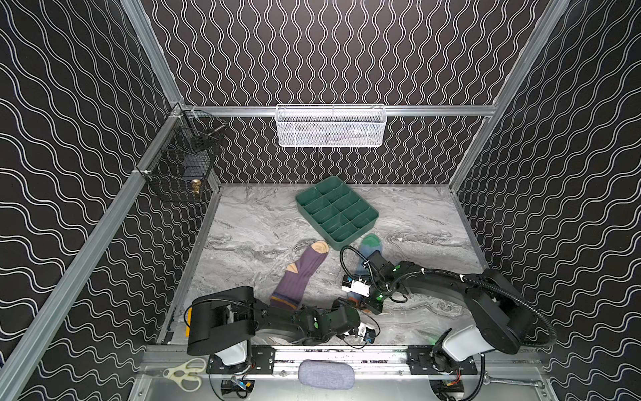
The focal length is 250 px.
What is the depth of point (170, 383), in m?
0.721
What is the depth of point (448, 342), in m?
0.631
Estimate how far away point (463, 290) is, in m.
0.488
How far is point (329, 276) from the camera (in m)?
0.938
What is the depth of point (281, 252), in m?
1.004
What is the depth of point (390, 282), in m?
0.656
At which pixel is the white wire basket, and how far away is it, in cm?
(365, 127), 87.4 cm
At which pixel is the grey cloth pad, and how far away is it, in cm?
(324, 374), 71.0 cm
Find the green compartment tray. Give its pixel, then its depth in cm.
(334, 209), 105.4 cm
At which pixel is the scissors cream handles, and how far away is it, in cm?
(186, 373), 73.2 cm
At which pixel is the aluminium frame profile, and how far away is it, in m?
(170, 84), 0.859 m
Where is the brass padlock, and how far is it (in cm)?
(196, 183), 83.2 cm
